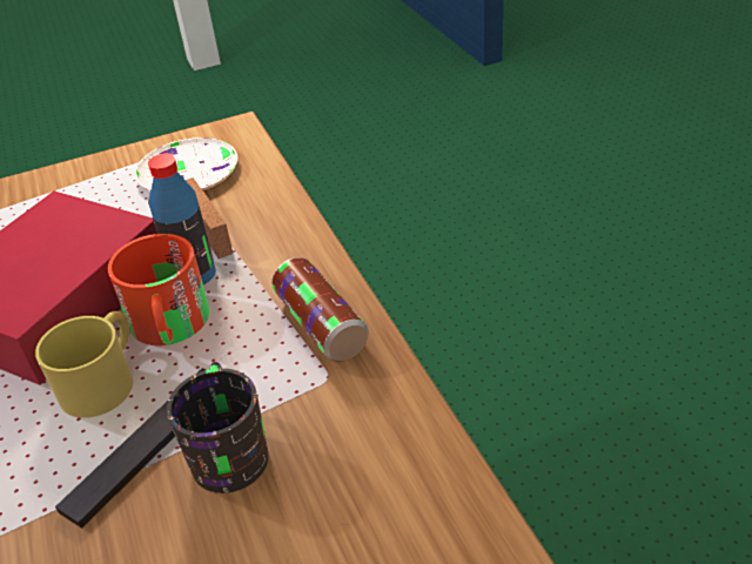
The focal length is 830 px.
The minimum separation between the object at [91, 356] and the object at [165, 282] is 5 millimeters.
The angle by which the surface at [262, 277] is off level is 1°.
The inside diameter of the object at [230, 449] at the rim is 72 millimeters.
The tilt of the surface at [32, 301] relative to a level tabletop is 0°.
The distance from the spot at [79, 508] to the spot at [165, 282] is 239 millimeters.
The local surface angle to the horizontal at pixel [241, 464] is 88°.
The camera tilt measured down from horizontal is 40°.
